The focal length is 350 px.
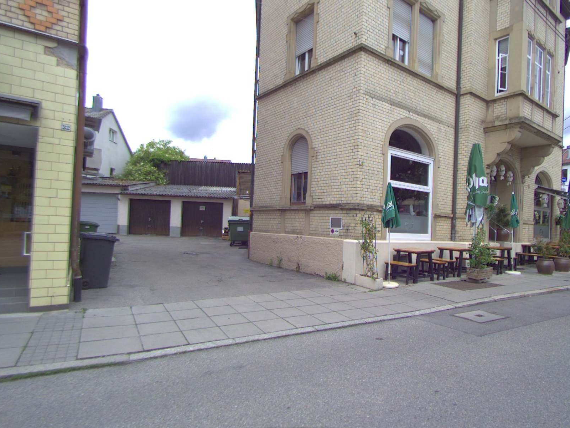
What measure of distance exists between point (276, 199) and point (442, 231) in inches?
210

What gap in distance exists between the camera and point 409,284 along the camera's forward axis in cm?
779

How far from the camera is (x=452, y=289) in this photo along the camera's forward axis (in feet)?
24.4

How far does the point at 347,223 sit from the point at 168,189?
678 inches

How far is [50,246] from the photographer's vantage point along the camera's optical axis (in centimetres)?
535

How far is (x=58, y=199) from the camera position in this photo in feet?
17.7

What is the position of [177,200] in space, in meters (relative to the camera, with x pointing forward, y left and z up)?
(22.12, 6.62, 0.82)

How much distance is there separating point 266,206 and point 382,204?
4.73 metres

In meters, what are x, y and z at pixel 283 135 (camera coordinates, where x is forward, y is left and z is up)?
(11.09, 0.04, 2.38)

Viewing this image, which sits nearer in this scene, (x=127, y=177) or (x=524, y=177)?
(x=524, y=177)

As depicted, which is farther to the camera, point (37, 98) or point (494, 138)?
point (494, 138)

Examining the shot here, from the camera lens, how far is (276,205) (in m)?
11.0

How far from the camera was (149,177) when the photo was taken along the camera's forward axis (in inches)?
1089

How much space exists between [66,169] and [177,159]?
24.4 meters

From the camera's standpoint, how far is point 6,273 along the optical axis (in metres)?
6.83

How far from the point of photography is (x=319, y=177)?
956 centimetres

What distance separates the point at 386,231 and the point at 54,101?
21.8 feet

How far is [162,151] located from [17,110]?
1029 inches

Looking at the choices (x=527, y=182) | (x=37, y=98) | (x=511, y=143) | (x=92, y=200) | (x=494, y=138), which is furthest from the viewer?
(x=92, y=200)

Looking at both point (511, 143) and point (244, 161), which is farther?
point (244, 161)

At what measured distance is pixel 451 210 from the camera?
10970mm

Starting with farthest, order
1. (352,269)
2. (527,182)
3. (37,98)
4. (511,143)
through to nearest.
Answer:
1. (527,182)
2. (511,143)
3. (352,269)
4. (37,98)

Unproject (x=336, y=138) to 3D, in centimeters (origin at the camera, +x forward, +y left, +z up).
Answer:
(905, -135, 188)
